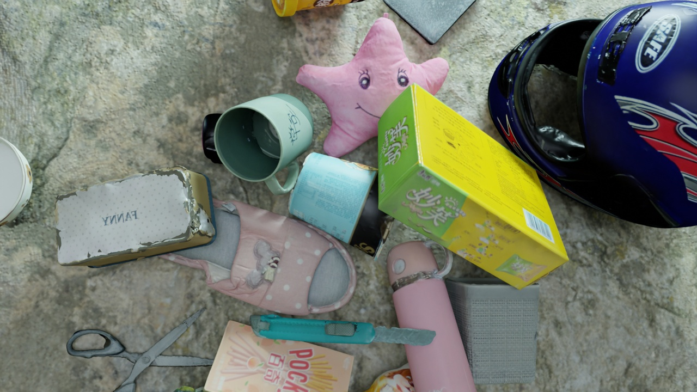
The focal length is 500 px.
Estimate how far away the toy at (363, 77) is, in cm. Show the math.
Edge pixels: (323, 146), (449, 66)
Physical size: about 18.6 cm
Size in pixels = sqrt((449 - 323)^2 + (146 - 66)^2) = 149 px
Distance from the camera = focal length * physical size / size in pixels = 500 * 18.6 / 149 = 62.4 cm
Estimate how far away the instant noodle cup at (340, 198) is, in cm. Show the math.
Edge pixels: (299, 173), (392, 220)
Physical size: about 12.5 cm
Size in pixels = sqrt((392 - 299)^2 + (220 - 173)^2) = 104 px
Distance from the camera = focal length * physical size / size in pixels = 500 * 12.5 / 104 = 60.1 cm
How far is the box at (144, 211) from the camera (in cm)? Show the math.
Edge pixels: (56, 232), (212, 201)
Physical size: about 17.6 cm
Size in pixels = sqrt((212 - 56)^2 + (232 - 201)^2) = 159 px
Distance from the camera = focal length * physical size / size in pixels = 500 * 17.6 / 159 = 55.3 cm
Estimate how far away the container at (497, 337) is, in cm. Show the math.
Edge pixels: (491, 278), (491, 384)
Physical size: about 12.7 cm
Size in pixels = 384 - 278 = 106 px
Distance from the camera = focal length * physical size / size in pixels = 500 * 12.7 / 106 = 59.9 cm
